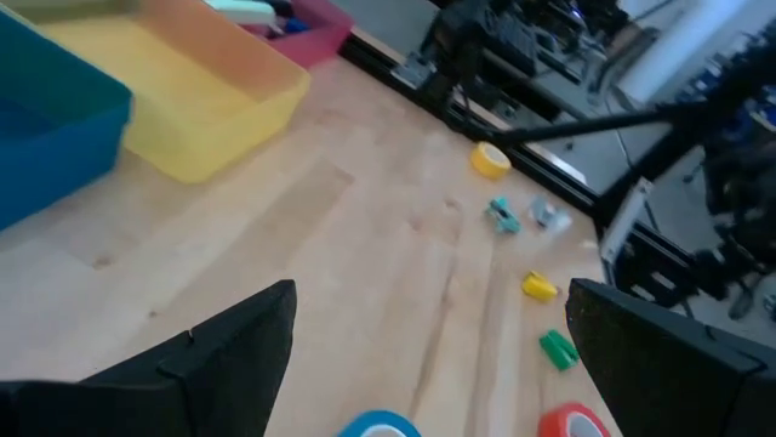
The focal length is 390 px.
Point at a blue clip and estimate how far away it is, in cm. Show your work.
Position in the image: (507, 225)
Edge pixels: (493, 201), (511, 232)
Size in the image = sqrt((511 - 493)^2 + (232 - 201)^2) = 36 px
Physical size ≈ 4.8 cm
Depth = focal length * physical size / size in the image = 390 * 4.8 / 36 = 52.0 cm
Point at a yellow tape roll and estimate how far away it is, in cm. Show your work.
Position in the image: (491, 164)
Edge pixels: (473, 150), (505, 172)
Size in the image = sqrt((505 - 473)^2 + (172 - 150)^2) = 39 px
Physical size ≈ 6.0 cm
Depth = focal length * physical size / size in the image = 390 * 6.0 / 39 = 60.0 cm
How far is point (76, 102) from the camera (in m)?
0.302
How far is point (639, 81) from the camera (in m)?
4.486
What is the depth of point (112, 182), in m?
0.304
